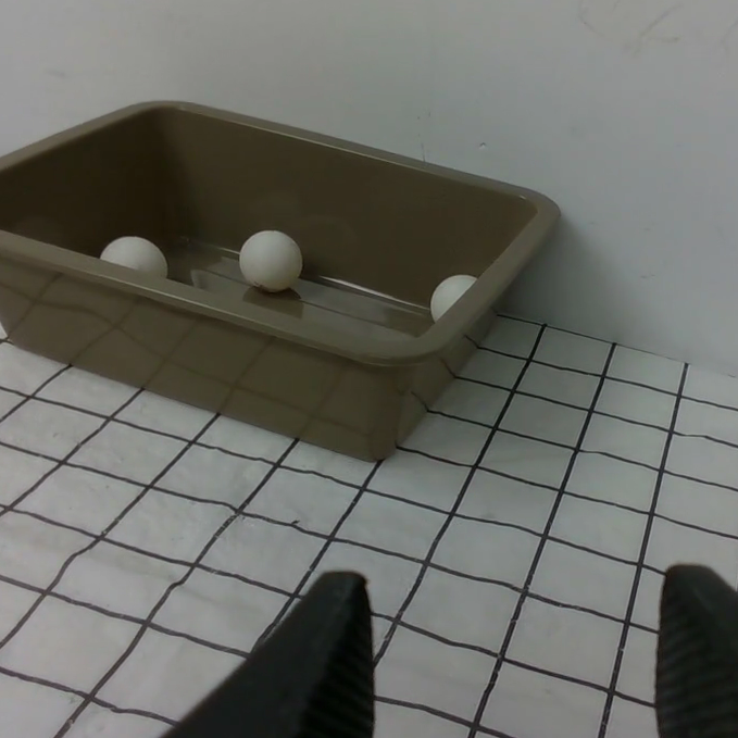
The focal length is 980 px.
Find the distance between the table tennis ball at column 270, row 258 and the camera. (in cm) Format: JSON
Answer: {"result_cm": 64.1}
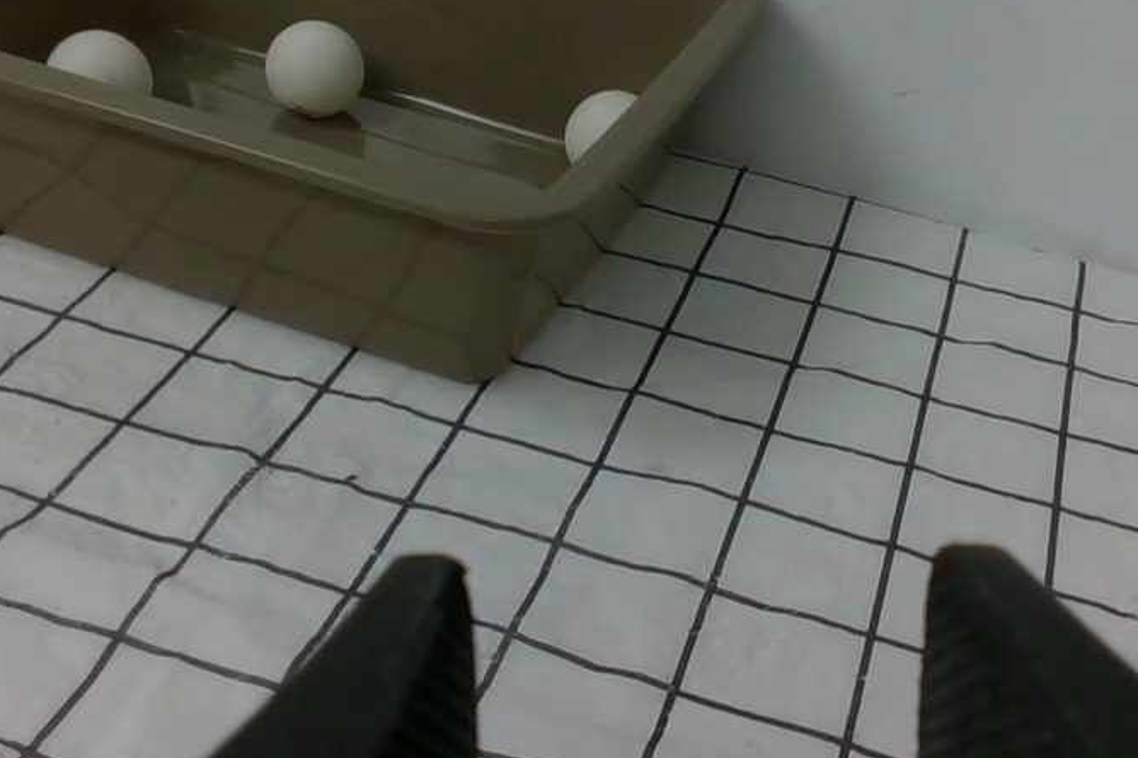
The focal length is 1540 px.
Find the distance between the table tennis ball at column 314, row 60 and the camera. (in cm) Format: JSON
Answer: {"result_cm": 60.0}
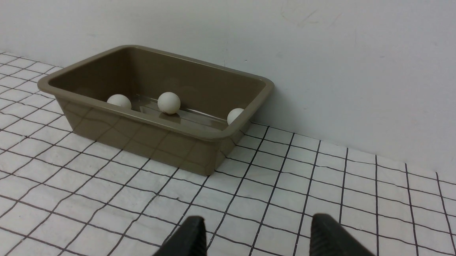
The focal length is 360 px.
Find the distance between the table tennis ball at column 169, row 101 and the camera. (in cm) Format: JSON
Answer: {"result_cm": 64.1}
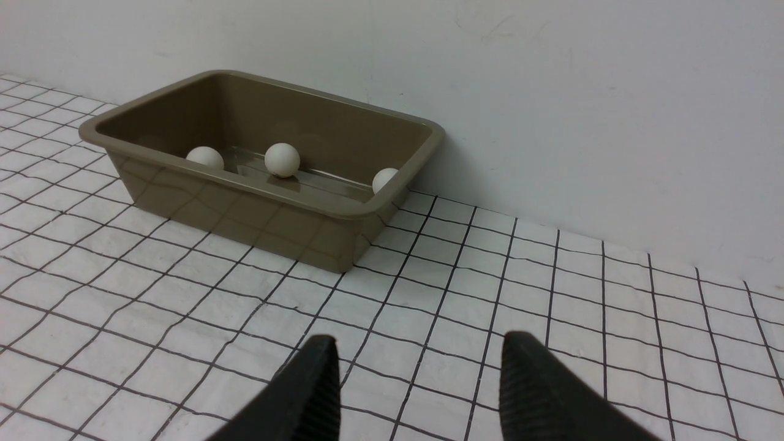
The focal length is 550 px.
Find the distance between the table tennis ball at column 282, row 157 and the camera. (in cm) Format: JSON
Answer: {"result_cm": 64.1}
